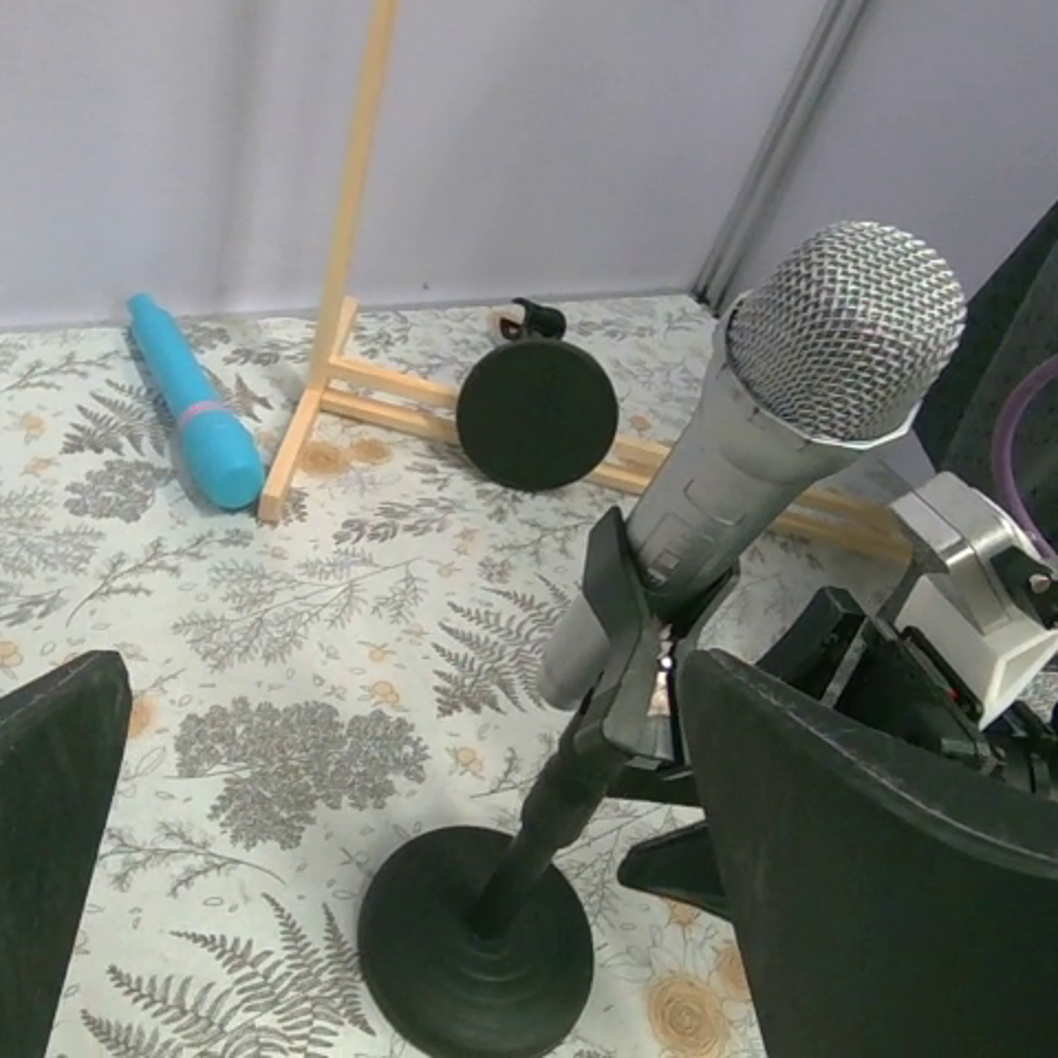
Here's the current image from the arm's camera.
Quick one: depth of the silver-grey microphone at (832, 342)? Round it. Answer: Estimated at 0.20 metres.
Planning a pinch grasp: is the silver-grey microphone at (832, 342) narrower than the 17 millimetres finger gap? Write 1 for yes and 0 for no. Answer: 0
